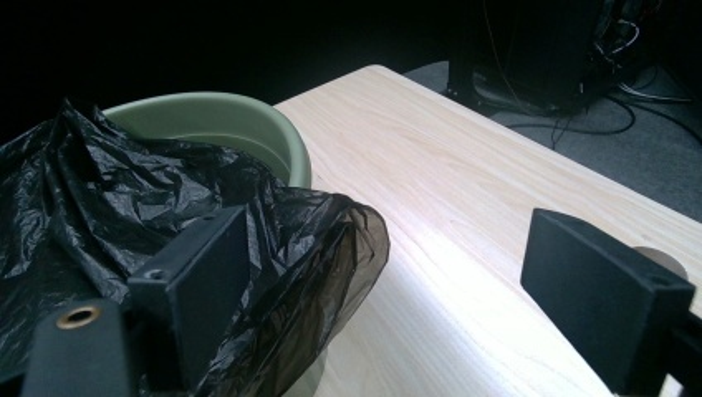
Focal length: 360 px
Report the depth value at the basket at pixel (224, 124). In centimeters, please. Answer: 26.2 cm
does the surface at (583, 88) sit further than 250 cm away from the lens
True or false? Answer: False
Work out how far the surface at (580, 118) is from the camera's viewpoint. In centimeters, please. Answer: 160.0 cm
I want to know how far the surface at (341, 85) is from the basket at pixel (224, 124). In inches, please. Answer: 17.2 in
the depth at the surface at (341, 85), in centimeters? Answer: 66.4 cm
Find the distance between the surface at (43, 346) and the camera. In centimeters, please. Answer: 4.9 cm
